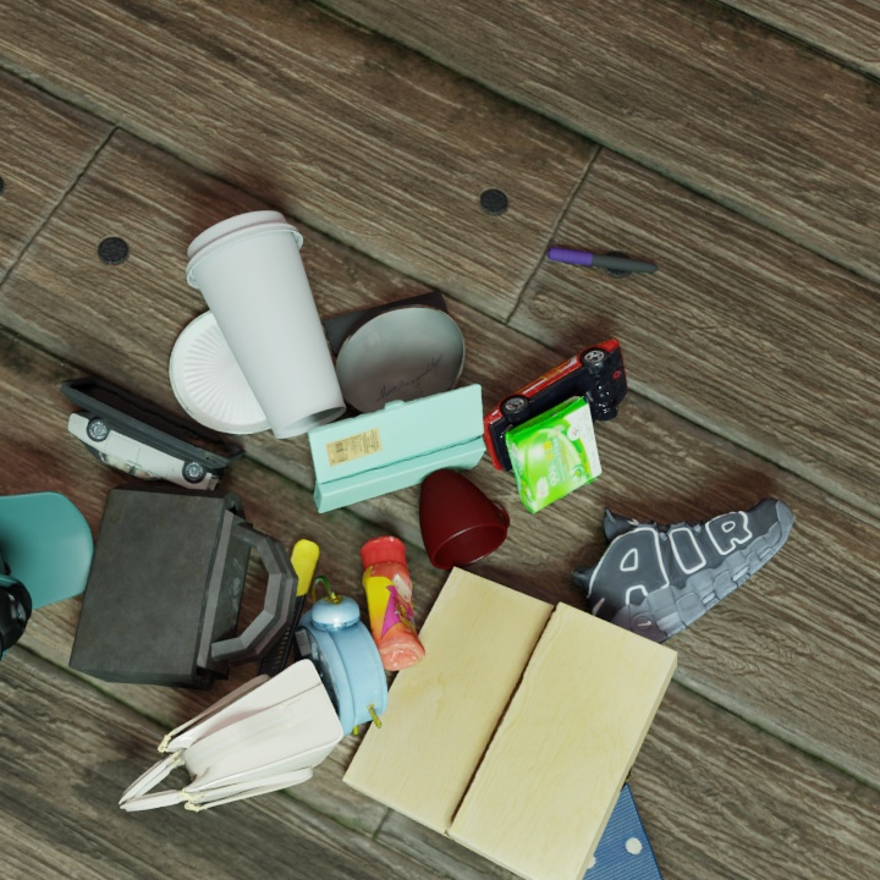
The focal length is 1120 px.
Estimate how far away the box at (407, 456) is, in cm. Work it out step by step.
Edges: (313, 470), (483, 417)
Actual span across the line of sight ~ 18.6 cm
Apparent span = sqrt((483 - 313)**2 + (470 - 417)**2) = 178 px
Distance = focal length * actual span / apparent span = 1120 * 18.6 / 178 = 117.0 cm
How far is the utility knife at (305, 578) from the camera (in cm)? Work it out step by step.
Edges: (309, 539), (271, 676)
Actual span across the line of sight ~ 14.7 cm
Apparent span = sqrt((309 - 271)**2 + (676 - 539)**2) = 142 px
Distance = focal length * actual span / apparent span = 1120 * 14.7 / 142 = 115.9 cm
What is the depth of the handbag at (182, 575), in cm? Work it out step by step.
Edges: (85, 586), (296, 586)
Actual span across the line of sight ~ 21.0 cm
Apparent span = 296 - 85 = 211 px
Distance = focal length * actual span / apparent span = 1120 * 21.0 / 211 = 111.5 cm
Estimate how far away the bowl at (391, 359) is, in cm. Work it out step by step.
Edges: (336, 372), (463, 337)
Actual span across the line of sight ~ 14.4 cm
Apparent span = sqrt((463 - 336)**2 + (372 - 337)**2) = 132 px
Distance = focal length * actual span / apparent span = 1120 * 14.4 / 132 = 122.2 cm
